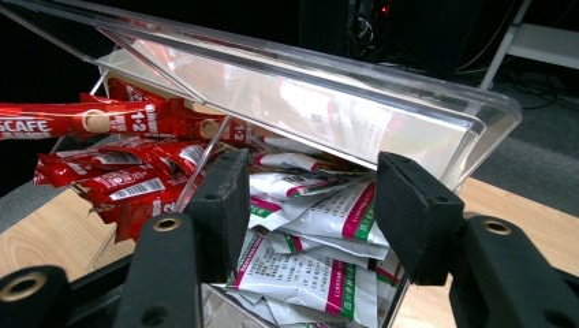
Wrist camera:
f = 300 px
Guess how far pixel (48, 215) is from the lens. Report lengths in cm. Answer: Roughly 44.5 centimeters
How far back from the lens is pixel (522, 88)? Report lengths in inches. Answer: Roughly 65.8 inches
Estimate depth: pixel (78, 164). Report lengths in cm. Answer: Roughly 19.1 centimeters
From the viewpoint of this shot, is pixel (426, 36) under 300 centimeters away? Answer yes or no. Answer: Yes
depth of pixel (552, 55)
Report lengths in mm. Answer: Roughly 1370 millimeters
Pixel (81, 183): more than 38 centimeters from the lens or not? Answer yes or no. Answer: No
